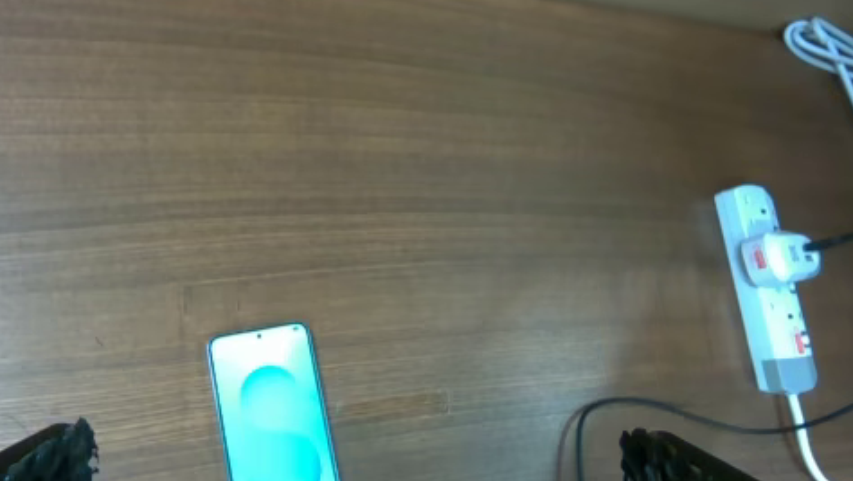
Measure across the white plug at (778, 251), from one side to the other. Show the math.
Real span: about 4.9 cm
Opposite edges: (772, 232), (789, 283)
Span in the image = sqrt((789 - 772)^2 + (283 - 232)^2) = 54 px
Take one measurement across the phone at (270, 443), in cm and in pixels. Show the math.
Real span: about 6.9 cm
Opposite edges: (226, 452), (330, 433)
Span in the image = sqrt((330 - 226)^2 + (452 - 433)^2) = 106 px
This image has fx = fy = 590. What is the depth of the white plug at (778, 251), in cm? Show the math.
Distance from the camera = focal length * real span / span in the image = 590 * 4.9 / 54 = 53.5 cm
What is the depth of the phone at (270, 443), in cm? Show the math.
Distance from the camera = focal length * real span / span in the image = 590 * 6.9 / 106 = 38.4 cm
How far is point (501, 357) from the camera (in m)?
0.466
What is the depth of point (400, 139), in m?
0.485
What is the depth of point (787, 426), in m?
0.556
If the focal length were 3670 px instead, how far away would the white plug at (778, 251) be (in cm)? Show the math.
Distance from the camera = focal length * real span / span in the image = 3670 * 4.9 / 54 = 333.0 cm
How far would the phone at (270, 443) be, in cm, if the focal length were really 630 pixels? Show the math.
Distance from the camera = focal length * real span / span in the image = 630 * 6.9 / 106 = 41.0 cm
